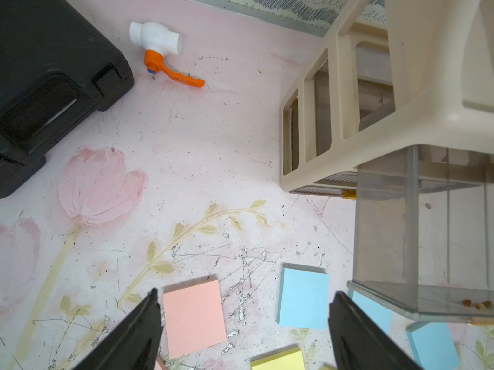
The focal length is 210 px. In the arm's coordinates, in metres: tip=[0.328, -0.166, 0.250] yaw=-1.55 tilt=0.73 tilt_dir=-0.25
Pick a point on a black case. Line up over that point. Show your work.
Black case: pixel (33, 64)
Where the gripper would land: (209, 259)
Gap right in the image ≈ -0.219 m
Gap up in the image ≈ 0.217 m
Image right, in the arm's axes = (cos(yaw), sin(yaw)) = (cos(-1.55), sin(-1.55)) = (0.021, -1.000)
Image up, in the arm's axes = (-sin(yaw), cos(yaw)) = (1.000, 0.021)
Move = gap right * image right + gap up * image up = -0.219 * (0.021, -1.000) + 0.217 * (1.000, 0.021) = (0.212, 0.224) m
New position = tip + move = (0.328, -0.166) + (0.212, 0.224) = (0.540, 0.058) m
Distance to move = sqrt(0.212^2 + 0.224^2) = 0.308 m
Lined up before the move (within 0.02 m)? 0.308 >= 0.02, so no
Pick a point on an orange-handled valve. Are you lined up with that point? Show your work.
Orange-handled valve: pixel (153, 58)
Where the gripper would land: (209, 259)
Gap right in the image ≈ -0.096 m
Gap up in the image ≈ 0.278 m
Image right, in the arm's axes = (cos(yaw), sin(yaw)) = (cos(-1.55), sin(-1.55)) = (0.021, -1.000)
Image up, in the arm's axes = (-sin(yaw), cos(yaw)) = (1.000, 0.021)
Move = gap right * image right + gap up * image up = -0.096 * (0.021, -1.000) + 0.278 * (1.000, 0.021) = (0.276, 0.102) m
New position = tip + move = (0.328, -0.166) + (0.276, 0.102) = (0.604, -0.064) m
Distance to move = sqrt(0.276^2 + 0.102^2) = 0.294 m
Lined up (within 0.02 m)? 0.294 >= 0.02, so no
